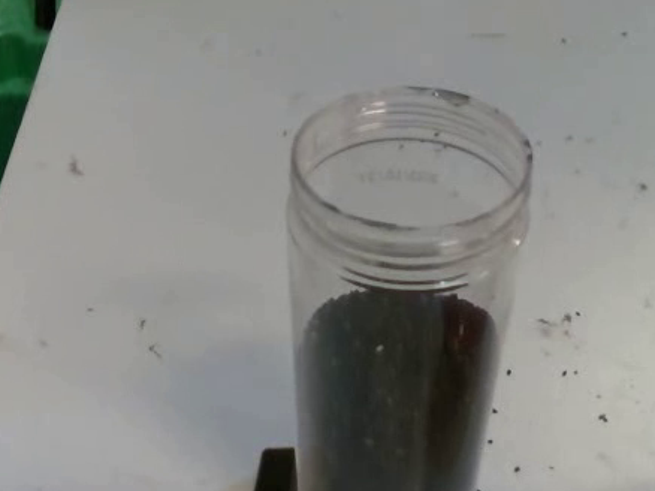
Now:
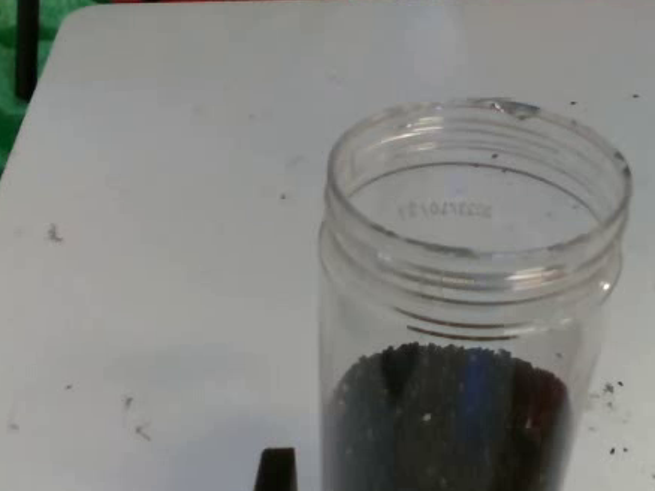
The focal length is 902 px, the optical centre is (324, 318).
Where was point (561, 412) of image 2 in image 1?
[485, 345]
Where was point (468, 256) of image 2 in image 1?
[399, 230]
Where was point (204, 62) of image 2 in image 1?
out of view
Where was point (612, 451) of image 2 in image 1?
[563, 373]
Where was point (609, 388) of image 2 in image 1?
[567, 318]
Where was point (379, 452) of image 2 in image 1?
[338, 376]
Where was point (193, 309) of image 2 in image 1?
[200, 240]
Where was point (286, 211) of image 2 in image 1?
[287, 148]
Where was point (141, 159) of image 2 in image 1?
[154, 95]
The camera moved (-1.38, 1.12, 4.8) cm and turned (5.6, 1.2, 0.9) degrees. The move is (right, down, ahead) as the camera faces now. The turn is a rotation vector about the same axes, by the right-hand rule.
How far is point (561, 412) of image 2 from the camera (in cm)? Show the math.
Match in image 1: (485, 345)
Lens distortion: small
Without the rotation = (485, 345) rotated by (-5.6, -1.2, -0.9) degrees = (468, 431)
Parallax in x = 468 - 561 = -93 px
Pixels from centre = 468 - 324 = 144 px
Depth = (focal length * move right - pixels from centre * move ahead) / parallax = (902 * (-1.38) - 144 * 4.8) / (-93) = (-1244.76 - 691.2) / (-93) = -1935.96 / (-93) = 20.8 cm
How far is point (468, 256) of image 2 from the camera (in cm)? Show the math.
Match in image 1: (399, 230)
Lens distortion: small
Without the rotation = (399, 230) rotated by (-5.6, -1.2, -0.9) degrees = (379, 317)
Parallax in x = 379 - 468 = -89 px
Pixels from centre = 379 - 324 = 55 px
Depth = (focal length * move right - pixels from centre * move ahead) / parallax = (902 * (-1.38) - 55 * 4.8) / (-89) = (-1244.76 - 264) / (-89) = -1508.76 / (-89) = 17.0 cm
